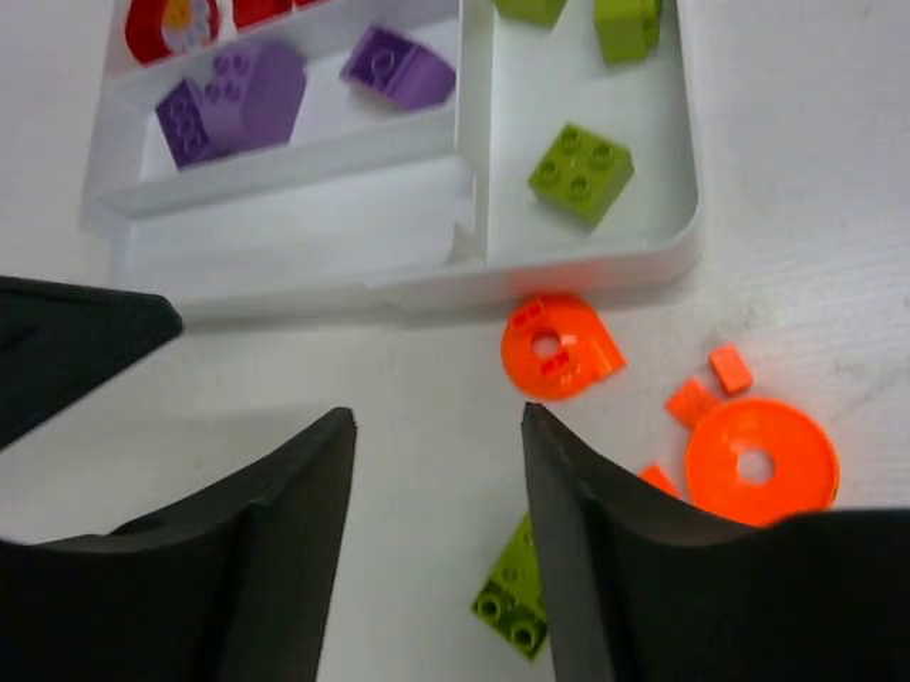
Seen from the camera, the offset of the lego near (586, 169) from the white plastic tray near (384, 206) is 9.2 centimeters to the right, 0.0 centimeters up and 6.1 centimeters back.
As seen in the photo, from the gripper the yellow-green brick near (627, 24) is off to the right.
Toward the yellow-green brick near (627, 24), the white plastic tray near (384, 206) must move in the image in this vertical direction: up.
